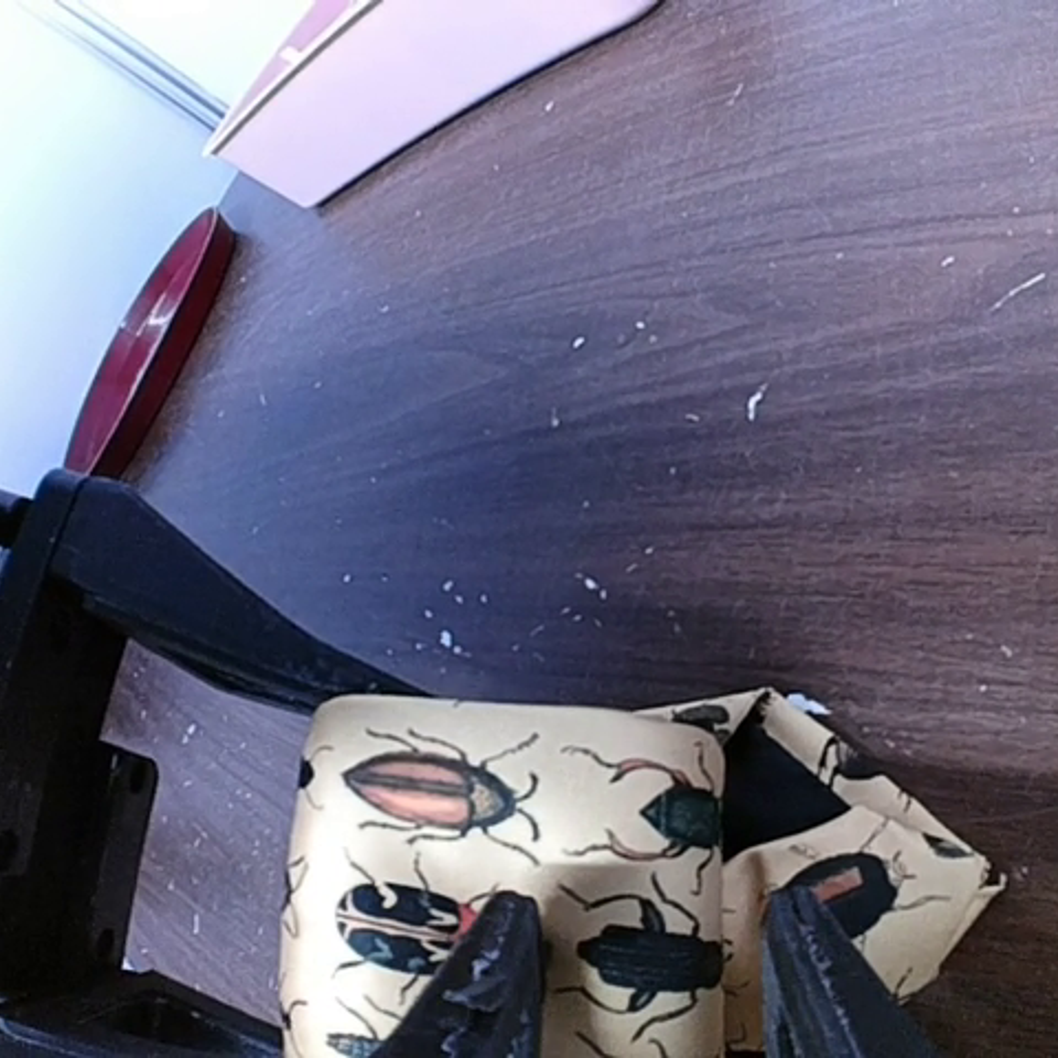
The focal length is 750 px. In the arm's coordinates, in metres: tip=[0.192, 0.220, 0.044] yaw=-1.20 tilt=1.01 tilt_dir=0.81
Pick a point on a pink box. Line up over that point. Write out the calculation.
Pink box: pixel (369, 76)
Spot straight below the gripper: (652, 926)
Error right in the image ≈ -0.148 m
Error up in the image ≈ 0.347 m
Image right, in the arm's axes = (cos(yaw), sin(yaw)) = (cos(-1.20), sin(-1.20)) = (0.362, -0.932)
Image up, in the arm's axes = (-sin(yaw), cos(yaw)) = (0.932, 0.362)
Move = error right · image right + error up · image up = -0.148 · (0.362, -0.932) + 0.347 · (0.932, 0.362) = (0.270, 0.264) m
New position = tip + move = (0.192, 0.220) + (0.270, 0.264) = (0.462, 0.484) m
Distance to move = √(0.270² + 0.264²) = 0.378 m
Lined up to begin with (within 0.02 m)? 0.378 ≥ 0.02, so no
